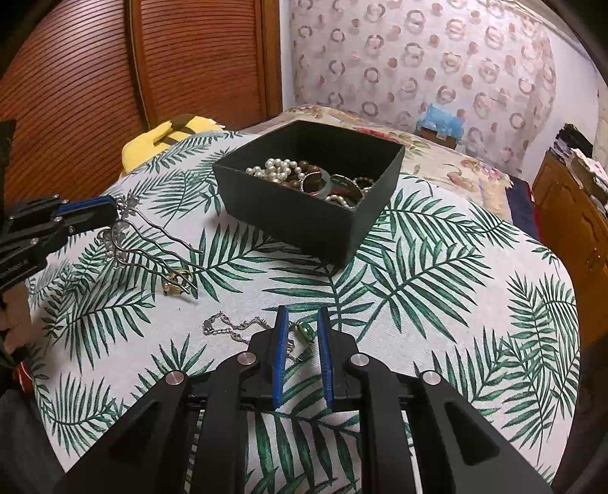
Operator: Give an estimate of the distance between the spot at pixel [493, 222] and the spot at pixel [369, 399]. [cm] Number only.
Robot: 25.4
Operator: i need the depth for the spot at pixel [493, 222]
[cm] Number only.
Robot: 19.8
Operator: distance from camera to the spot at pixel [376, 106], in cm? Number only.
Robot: 163.6
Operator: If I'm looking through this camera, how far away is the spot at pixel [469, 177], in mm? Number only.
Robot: 829
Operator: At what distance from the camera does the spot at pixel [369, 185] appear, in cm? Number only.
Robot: 23.2
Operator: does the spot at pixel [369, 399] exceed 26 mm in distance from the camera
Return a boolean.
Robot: True
